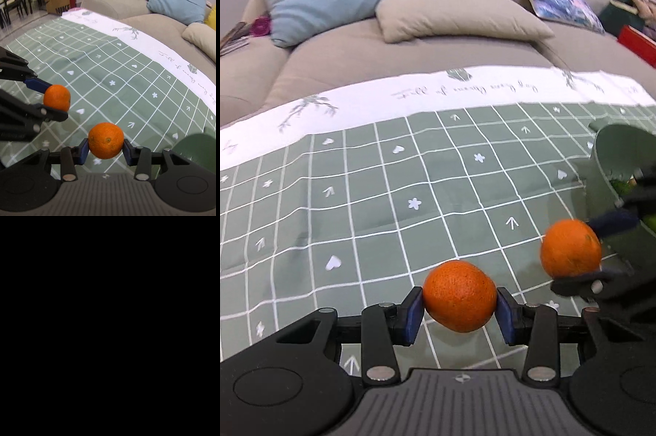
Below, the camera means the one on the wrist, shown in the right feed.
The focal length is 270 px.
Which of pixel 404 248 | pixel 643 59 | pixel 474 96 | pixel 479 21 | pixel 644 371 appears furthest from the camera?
pixel 643 59

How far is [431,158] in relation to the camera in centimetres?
33.6

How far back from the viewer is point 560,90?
46.8cm

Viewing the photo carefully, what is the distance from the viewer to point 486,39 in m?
0.590

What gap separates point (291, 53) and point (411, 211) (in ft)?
2.568

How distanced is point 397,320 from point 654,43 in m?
1.261

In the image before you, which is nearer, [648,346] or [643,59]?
[648,346]

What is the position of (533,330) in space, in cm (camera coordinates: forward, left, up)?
(8.3, -3.2, -3.8)

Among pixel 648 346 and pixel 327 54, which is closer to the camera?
pixel 648 346

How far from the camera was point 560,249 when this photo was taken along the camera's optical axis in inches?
6.40

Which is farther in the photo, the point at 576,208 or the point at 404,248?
the point at 576,208

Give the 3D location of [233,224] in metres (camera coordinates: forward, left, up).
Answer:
(0.280, 0.265, -0.005)

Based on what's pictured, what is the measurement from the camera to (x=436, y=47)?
0.545 metres

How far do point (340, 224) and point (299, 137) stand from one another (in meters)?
0.196

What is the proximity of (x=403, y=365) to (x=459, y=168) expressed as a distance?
0.227 metres

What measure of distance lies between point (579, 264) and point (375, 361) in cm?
14.2

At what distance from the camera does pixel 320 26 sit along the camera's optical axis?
26.00 inches

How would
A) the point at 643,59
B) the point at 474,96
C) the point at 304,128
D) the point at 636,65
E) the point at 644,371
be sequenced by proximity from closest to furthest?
the point at 644,371
the point at 304,128
the point at 474,96
the point at 636,65
the point at 643,59

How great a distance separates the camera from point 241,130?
1.307 feet

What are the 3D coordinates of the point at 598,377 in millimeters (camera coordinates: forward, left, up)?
(49, -38, -39)

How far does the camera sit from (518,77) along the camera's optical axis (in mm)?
486

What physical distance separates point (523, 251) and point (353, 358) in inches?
7.52

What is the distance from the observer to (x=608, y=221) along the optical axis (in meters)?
0.161
